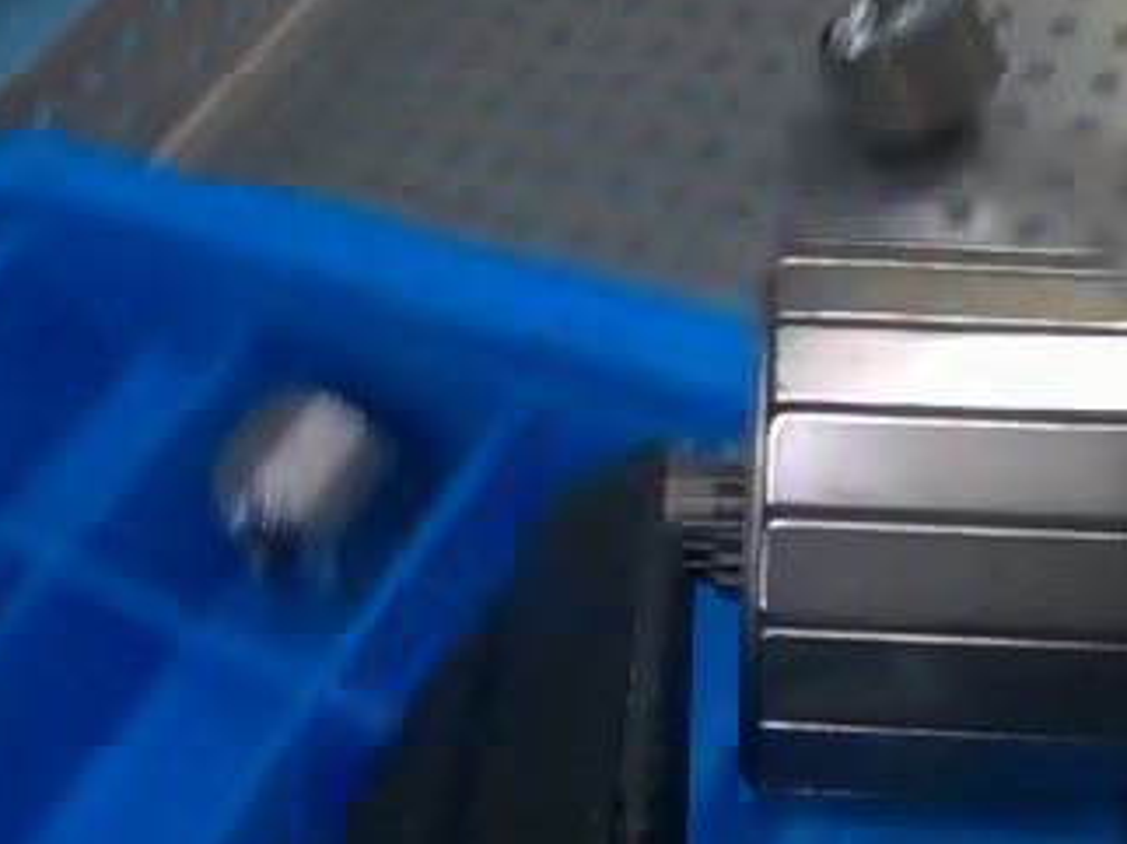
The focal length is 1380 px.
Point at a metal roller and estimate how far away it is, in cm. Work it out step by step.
Location: (929, 537)
Opposite edges: (913, 246), (913, 789)
Size in the image = 789 − 246 = 543 px
Physical size ≈ 3.3 cm
Depth = focal length × physical size / size in the image = 1380 × 3.3 / 543 = 8.4 cm
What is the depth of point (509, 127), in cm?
32.2
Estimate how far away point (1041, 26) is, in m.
0.31
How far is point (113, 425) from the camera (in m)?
0.26
